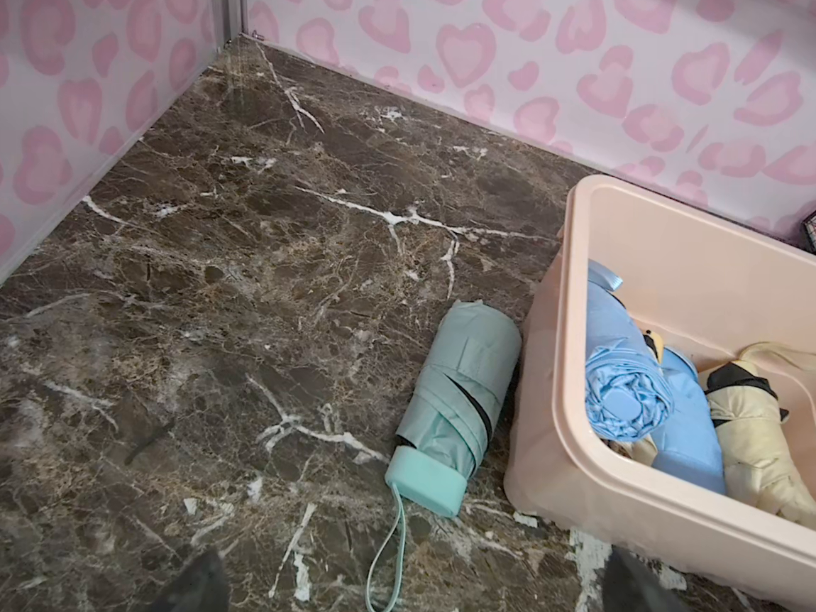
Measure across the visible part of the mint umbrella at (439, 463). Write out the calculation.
Real size ≈ 5.4 cm
Opposite edges: (397, 446), (470, 476)
Size in pixels = sqrt((470 - 397)^2 + (476 - 446)^2) = 79 px
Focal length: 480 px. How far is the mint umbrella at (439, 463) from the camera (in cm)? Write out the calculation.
Depth = focal length * real size / size in pixels = 480 * 5.4 / 79 = 32.8 cm
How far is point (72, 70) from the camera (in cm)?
42.0
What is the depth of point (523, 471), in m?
0.307
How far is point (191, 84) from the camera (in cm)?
52.7
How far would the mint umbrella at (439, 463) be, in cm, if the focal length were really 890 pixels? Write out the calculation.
Depth = focal length * real size / size in pixels = 890 * 5.4 / 79 = 60.8 cm
